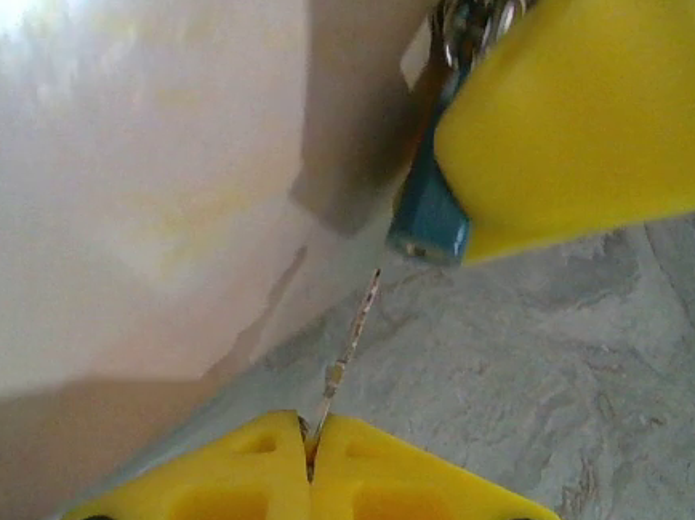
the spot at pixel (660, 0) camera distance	7.2 centimeters.
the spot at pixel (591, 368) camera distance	34.8 centimeters.
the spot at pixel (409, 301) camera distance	28.6 centimeters.
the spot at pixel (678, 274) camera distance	49.6 centimeters.
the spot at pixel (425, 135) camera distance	9.0 centimeters.
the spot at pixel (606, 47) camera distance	7.4 centimeters.
